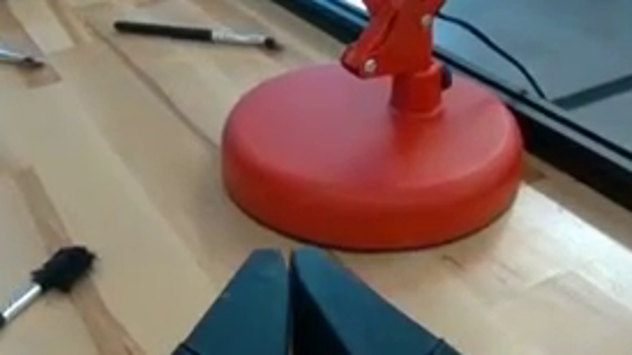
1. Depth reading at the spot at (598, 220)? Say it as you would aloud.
thirty-five centimetres
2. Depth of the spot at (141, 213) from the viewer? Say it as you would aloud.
thirty-six centimetres
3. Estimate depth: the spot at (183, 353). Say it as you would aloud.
seven centimetres
